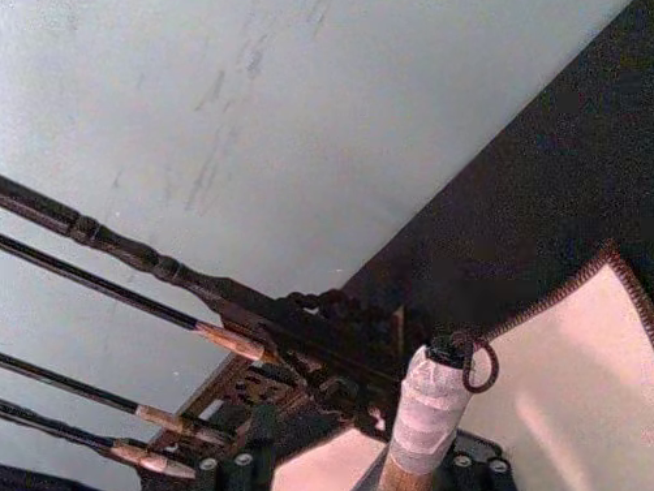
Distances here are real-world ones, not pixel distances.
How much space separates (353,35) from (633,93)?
0.163 metres

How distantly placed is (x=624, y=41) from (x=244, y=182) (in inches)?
10.82

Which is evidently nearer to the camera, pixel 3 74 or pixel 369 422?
pixel 369 422

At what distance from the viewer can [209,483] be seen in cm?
13.0

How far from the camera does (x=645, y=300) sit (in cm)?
19.6

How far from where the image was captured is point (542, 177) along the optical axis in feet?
0.961

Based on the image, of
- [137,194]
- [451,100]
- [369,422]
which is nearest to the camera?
[369,422]

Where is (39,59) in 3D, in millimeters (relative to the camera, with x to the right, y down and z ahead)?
(-199, -129, 355)

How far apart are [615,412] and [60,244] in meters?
0.477

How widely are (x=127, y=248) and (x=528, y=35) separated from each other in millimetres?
265

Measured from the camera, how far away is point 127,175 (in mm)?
423

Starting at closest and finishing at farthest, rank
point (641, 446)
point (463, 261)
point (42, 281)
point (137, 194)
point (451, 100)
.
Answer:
point (641, 446), point (463, 261), point (451, 100), point (137, 194), point (42, 281)

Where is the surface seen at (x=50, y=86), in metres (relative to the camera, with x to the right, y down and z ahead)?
(-0.200, -0.115, 0.370)

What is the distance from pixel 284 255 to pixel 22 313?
33.5cm

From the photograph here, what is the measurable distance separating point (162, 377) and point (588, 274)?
0.564 meters

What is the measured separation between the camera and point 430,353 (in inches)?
4.39

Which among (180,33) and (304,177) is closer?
(180,33)

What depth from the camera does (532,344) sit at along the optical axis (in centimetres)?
23.9

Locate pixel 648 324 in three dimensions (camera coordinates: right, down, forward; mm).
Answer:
(121, 30, 191)

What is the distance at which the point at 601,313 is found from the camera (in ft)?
0.697

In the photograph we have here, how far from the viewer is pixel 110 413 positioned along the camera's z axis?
2.463 ft

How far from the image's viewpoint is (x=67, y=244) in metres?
0.489

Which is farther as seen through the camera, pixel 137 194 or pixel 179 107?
pixel 137 194
